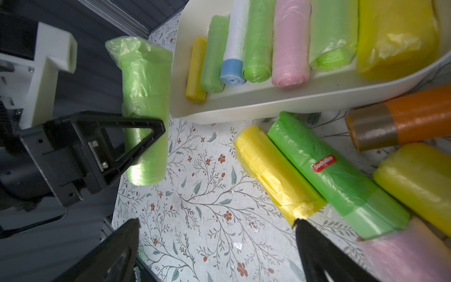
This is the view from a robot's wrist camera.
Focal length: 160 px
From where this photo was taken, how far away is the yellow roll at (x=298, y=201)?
The yellow roll at (x=298, y=201) lies at roughly 7.0 in from the camera.
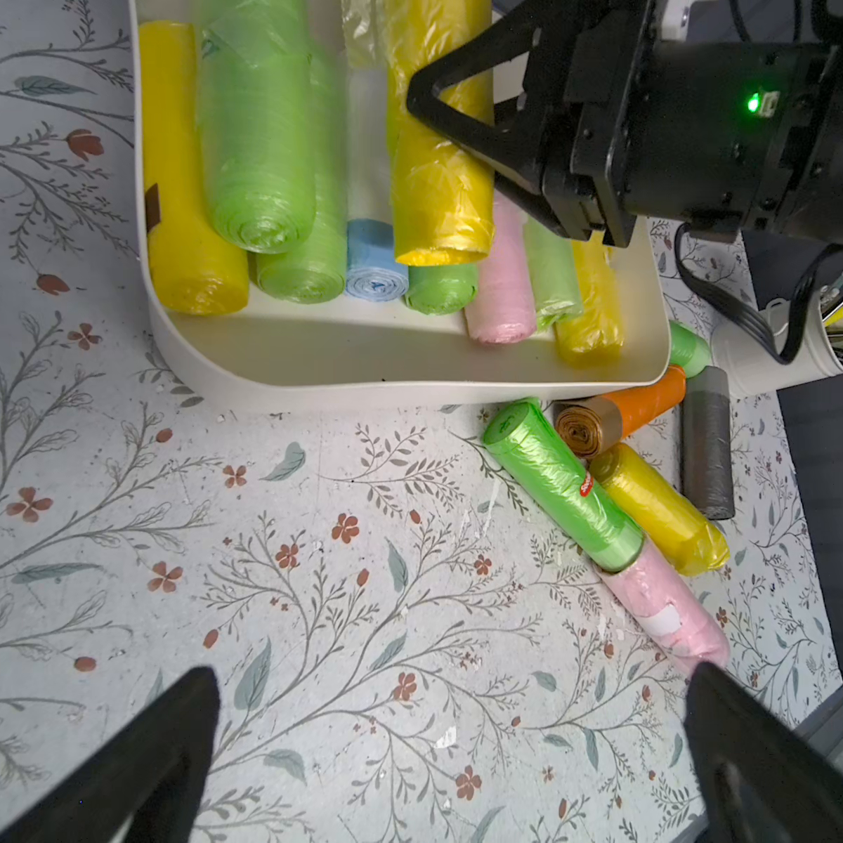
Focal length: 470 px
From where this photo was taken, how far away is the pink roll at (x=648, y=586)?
The pink roll at (x=648, y=586) lies at roughly 14.0 in from the camera.
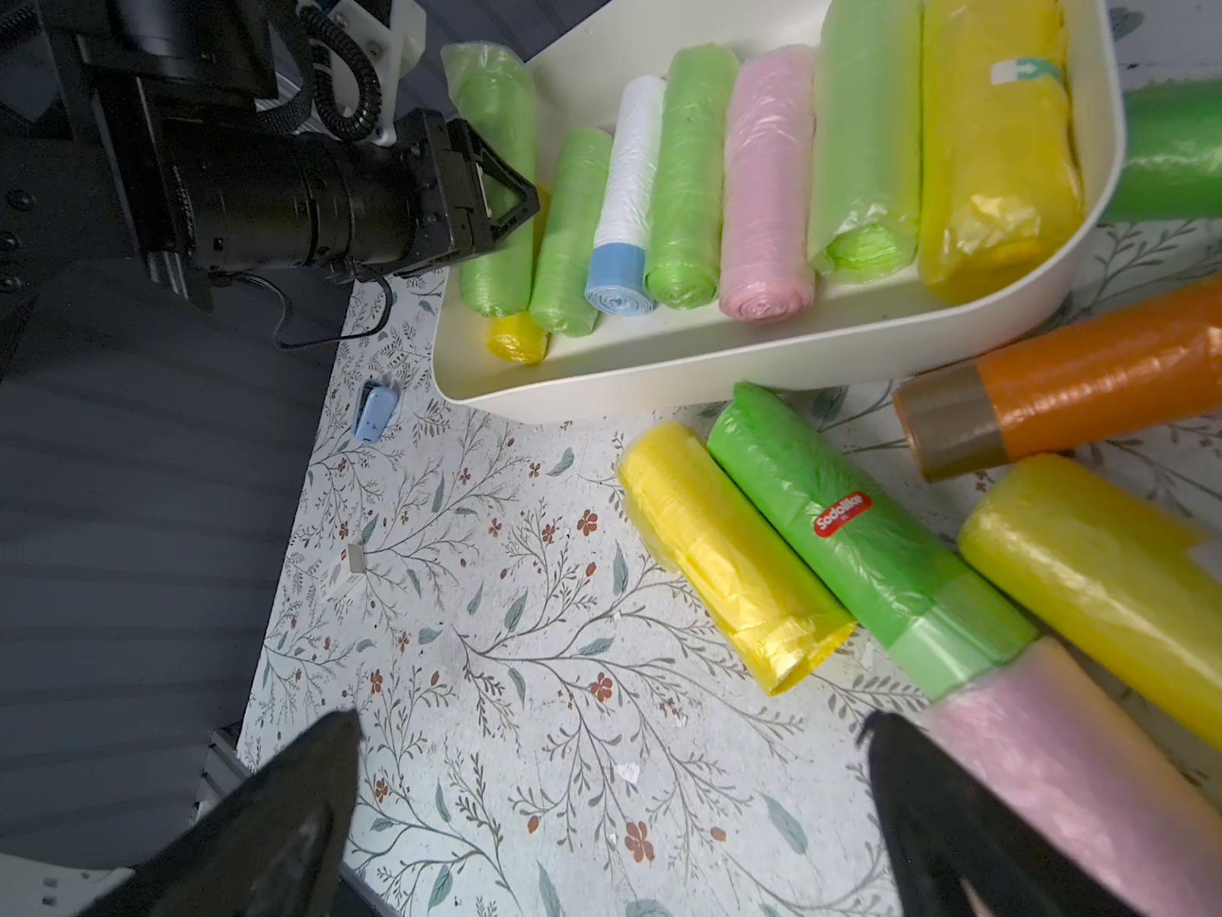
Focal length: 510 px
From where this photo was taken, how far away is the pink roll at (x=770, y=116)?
The pink roll at (x=770, y=116) lies at roughly 10.9 in from the camera.
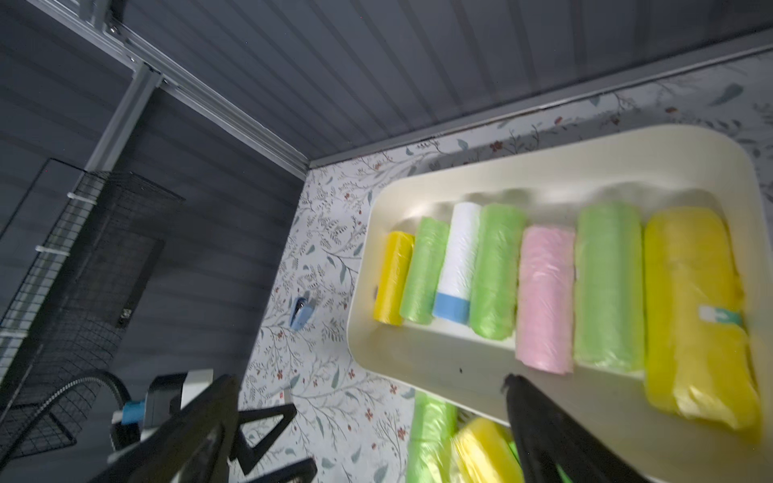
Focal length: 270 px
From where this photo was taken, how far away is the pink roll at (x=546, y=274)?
The pink roll at (x=546, y=274) lies at roughly 10.8 in from the camera.
